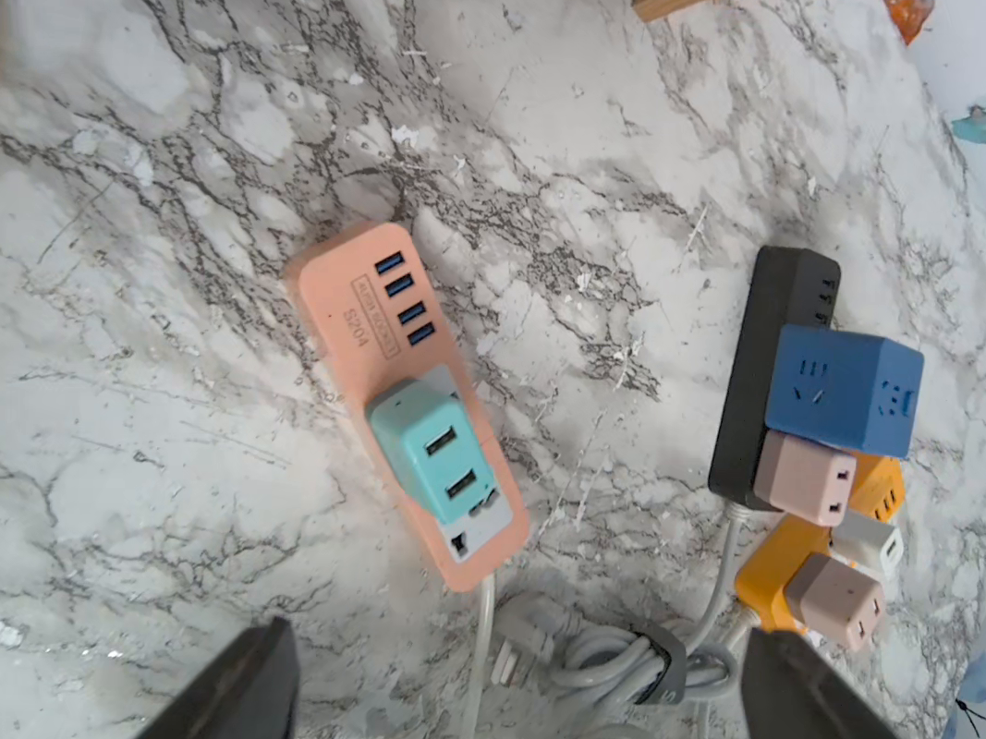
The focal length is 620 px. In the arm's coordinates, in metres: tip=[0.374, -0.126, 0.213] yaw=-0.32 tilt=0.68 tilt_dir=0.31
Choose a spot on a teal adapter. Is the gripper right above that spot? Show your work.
Teal adapter: pixel (437, 459)
Spot straight below the gripper: (256, 397)
Gap right in the image ≈ 0.045 m
Gap up in the image ≈ -0.012 m
Image right, in the arm's axes = (cos(yaw), sin(yaw)) = (cos(-0.32), sin(-0.32)) = (0.949, -0.315)
Image up, in the arm's axes = (-sin(yaw), cos(yaw)) = (0.315, 0.949)
Move = gap right · image right + gap up · image up = 0.045 · (0.949, -0.315) + (-0.012) · (0.315, 0.949) = (0.039, -0.026) m
New position = tip + move = (0.374, -0.126) + (0.039, -0.026) = (0.413, -0.152) m
Length of the move = √(0.039² + (-0.026)²) = 0.047 m
Lined up (within 0.02 m)? 0.047 ≥ 0.02, so no
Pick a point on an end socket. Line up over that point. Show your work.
End socket: pixel (466, 542)
Spot straight below the gripper: (256, 397)
Gap right in the image ≈ 0.083 m
Gap up in the image ≈ -0.068 m
Image right, in the arm's axes = (cos(yaw), sin(yaw)) = (cos(-0.32), sin(-0.32)) = (0.949, -0.315)
Image up, in the arm's axes = (-sin(yaw), cos(yaw)) = (0.315, 0.949)
Move = gap right · image right + gap up · image up = 0.083 · (0.949, -0.315) + (-0.068) · (0.315, 0.949) = (0.057, -0.091) m
New position = tip + move = (0.374, -0.126) + (0.057, -0.091) = (0.431, -0.217) m
Length of the move = √(0.057² + (-0.091)²) = 0.107 m
Lined up already (within 0.02 m)? 0.107 ≥ 0.02, so no
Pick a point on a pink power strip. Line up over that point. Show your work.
Pink power strip: pixel (350, 318)
Spot straight below the gripper: (256, 397)
Gap right in the image ≈ 0.030 m
Gap up in the image ≈ 0.032 m
Image right, in the arm's axes = (cos(yaw), sin(yaw)) = (cos(-0.32), sin(-0.32)) = (0.949, -0.315)
Image up, in the arm's axes = (-sin(yaw), cos(yaw)) = (0.315, 0.949)
Move = gap right · image right + gap up · image up = 0.030 · (0.949, -0.315) + 0.032 · (0.315, 0.949) = (0.039, 0.021) m
New position = tip + move = (0.374, -0.126) + (0.039, 0.021) = (0.413, -0.105) m
Length of the move = √(0.039² + 0.021²) = 0.044 m
Lined up already (within 0.02 m)? 0.044 ≥ 0.02, so no
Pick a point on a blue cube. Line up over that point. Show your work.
Blue cube: pixel (839, 393)
Spot straight below the gripper: (256, 397)
Gap right in the image ≈ 0.283 m
Gap up in the image ≈ -0.018 m
Image right, in the arm's axes = (cos(yaw), sin(yaw)) = (cos(-0.32), sin(-0.32)) = (0.949, -0.315)
Image up, in the arm's axes = (-sin(yaw), cos(yaw)) = (0.315, 0.949)
Move = gap right · image right + gap up · image up = 0.283 · (0.949, -0.315) + (-0.018) · (0.315, 0.949) = (0.263, -0.106) m
New position = tip + move = (0.374, -0.126) + (0.263, -0.106) = (0.637, -0.232) m
Length of the move = √(0.263² + (-0.106)²) = 0.284 m
Lined up already (within 0.02 m)? 0.284 ≥ 0.02, so no
